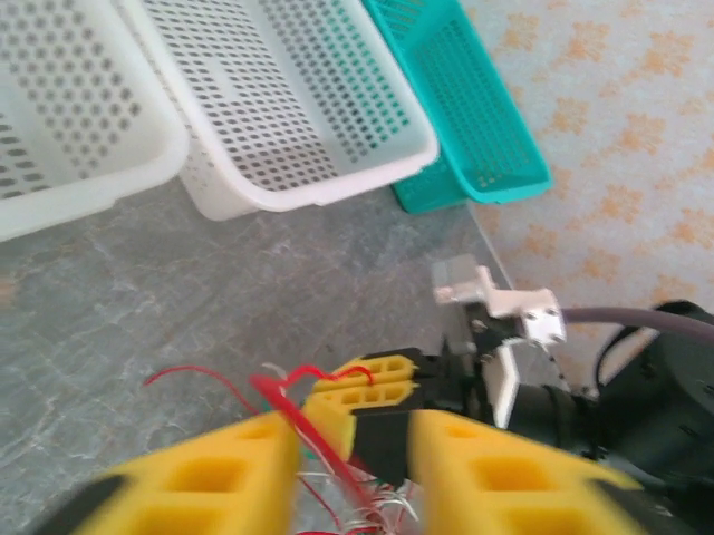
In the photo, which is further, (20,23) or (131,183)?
(20,23)

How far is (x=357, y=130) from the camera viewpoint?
1.577 ft

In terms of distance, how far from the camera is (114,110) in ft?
0.896

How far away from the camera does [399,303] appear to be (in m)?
0.477

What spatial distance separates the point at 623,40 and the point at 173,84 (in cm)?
56.9

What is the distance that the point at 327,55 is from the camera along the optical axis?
47.6 cm

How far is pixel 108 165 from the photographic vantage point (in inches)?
11.23

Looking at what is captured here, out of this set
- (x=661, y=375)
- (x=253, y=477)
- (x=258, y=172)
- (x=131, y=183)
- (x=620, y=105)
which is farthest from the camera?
(x=620, y=105)

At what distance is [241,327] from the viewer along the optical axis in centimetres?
34.8

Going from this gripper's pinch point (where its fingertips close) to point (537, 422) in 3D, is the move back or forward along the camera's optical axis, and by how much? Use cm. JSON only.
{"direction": "forward", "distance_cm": 13.9}

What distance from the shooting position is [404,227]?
536mm

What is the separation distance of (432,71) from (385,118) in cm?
29.2

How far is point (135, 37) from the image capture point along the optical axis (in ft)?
0.855

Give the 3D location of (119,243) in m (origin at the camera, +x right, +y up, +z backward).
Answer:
(-0.166, 0.018, -0.313)

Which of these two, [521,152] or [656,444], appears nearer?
[656,444]

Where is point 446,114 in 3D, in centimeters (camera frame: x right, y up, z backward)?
(15.0, 24.4, -69.2)

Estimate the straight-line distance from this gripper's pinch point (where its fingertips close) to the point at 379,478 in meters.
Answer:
0.174

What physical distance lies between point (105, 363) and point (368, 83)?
0.362 metres

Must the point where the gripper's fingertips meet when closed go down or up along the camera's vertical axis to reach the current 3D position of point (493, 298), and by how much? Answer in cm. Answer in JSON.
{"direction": "up", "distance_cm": 2.1}

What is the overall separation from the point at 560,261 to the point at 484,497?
690 millimetres

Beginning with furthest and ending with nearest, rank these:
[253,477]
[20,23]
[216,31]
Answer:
[216,31], [20,23], [253,477]

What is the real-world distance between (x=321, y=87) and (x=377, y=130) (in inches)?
3.27

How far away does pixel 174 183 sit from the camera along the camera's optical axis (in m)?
0.358

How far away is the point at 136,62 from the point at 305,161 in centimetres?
21.8

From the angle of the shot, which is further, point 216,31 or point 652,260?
point 652,260

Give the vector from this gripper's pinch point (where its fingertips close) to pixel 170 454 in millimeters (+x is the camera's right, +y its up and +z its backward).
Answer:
(-31, 4, 22)

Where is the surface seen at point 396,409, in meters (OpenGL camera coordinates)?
(0.023, -0.073, -0.228)
